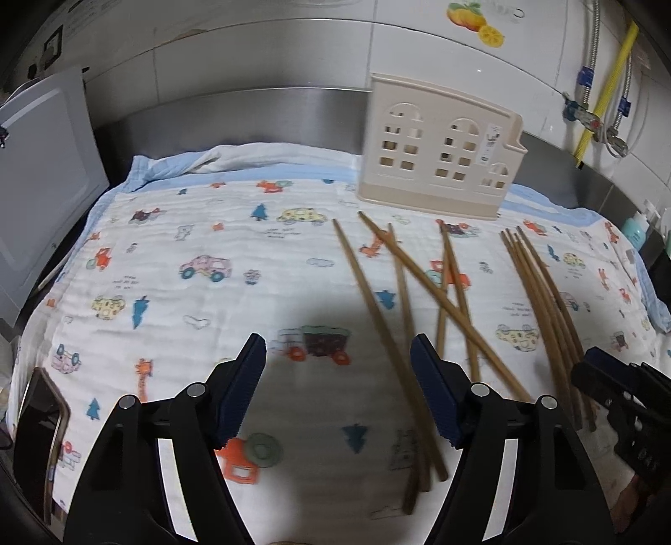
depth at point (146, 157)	0.31 metres
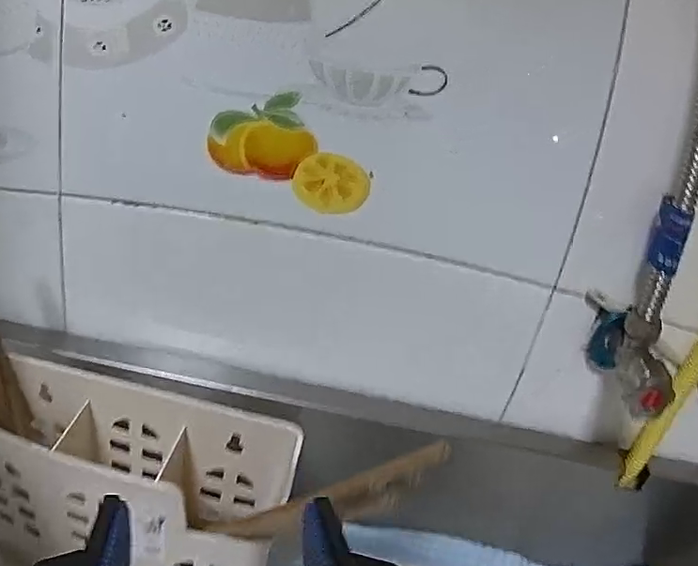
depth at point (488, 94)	0.32 metres
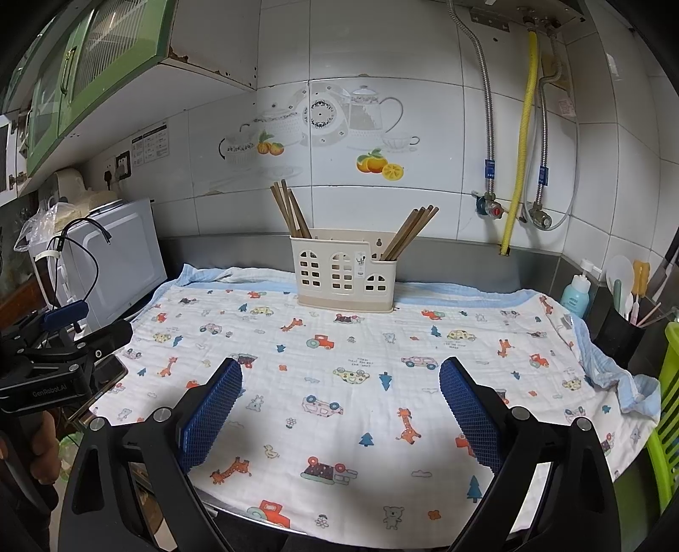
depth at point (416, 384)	0.34 metres
